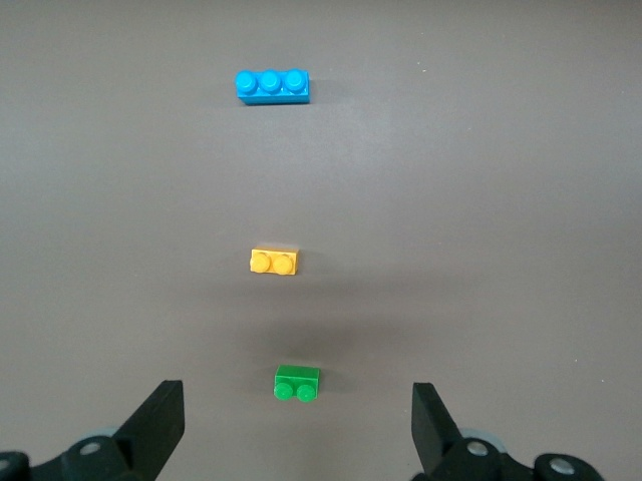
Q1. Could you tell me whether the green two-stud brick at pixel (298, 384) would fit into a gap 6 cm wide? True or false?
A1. true

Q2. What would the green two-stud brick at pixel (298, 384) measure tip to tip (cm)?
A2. 6.5 cm

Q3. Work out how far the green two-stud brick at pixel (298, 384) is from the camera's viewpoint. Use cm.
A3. 55.9 cm

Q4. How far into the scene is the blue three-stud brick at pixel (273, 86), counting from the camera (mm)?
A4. 505 mm

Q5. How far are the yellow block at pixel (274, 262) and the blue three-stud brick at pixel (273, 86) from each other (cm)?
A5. 23.1 cm

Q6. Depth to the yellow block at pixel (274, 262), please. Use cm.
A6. 52.8 cm

